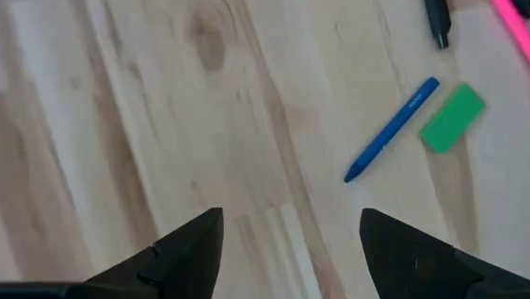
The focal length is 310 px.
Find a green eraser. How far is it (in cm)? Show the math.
Location: (452, 118)
Edge pixels: (429, 146), (475, 92)
Size in pixels = √((475 - 429)² + (146 - 92)²) = 71 px
True size ≈ 4.9 cm
Depth = focal length × true size / size in pixels = 310 × 4.9 / 71 = 21.4 cm
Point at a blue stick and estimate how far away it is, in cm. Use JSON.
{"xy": [391, 130], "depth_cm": 19.8}
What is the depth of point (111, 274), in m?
0.062
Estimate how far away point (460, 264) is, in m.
0.067
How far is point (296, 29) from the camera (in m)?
0.197
